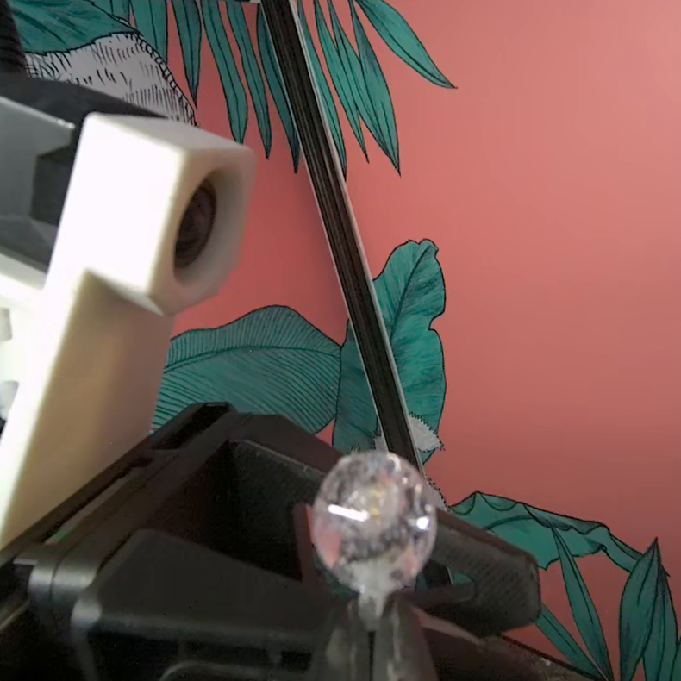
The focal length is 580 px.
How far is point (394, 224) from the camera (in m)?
0.829
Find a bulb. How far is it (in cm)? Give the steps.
Location: (378, 543)
Endpoints: (325, 568), (424, 476)
Size in the image = √((424 - 325)² + (568 - 476)²) = 135 px
Real size ≈ 1.7 cm
Depth = focal length · real size / size in the image = 580 · 1.7 / 135 = 7.3 cm
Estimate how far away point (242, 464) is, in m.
0.148
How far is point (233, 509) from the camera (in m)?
0.147
